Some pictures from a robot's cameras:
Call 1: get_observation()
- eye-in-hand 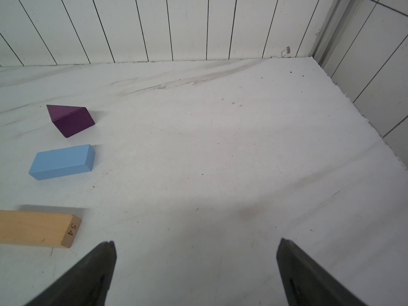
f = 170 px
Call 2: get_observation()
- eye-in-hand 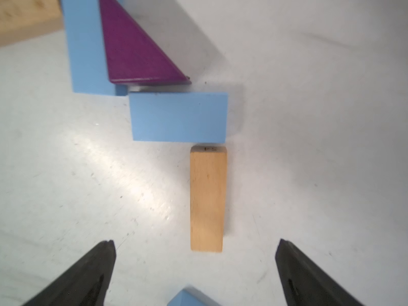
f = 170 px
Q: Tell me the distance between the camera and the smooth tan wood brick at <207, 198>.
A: 115 millimetres.
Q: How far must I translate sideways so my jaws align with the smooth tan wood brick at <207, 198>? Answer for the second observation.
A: 6 millimetres right.
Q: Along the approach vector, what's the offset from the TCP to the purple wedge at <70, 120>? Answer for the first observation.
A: 157 millimetres.
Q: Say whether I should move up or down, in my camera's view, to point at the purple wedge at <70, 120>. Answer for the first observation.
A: Up.
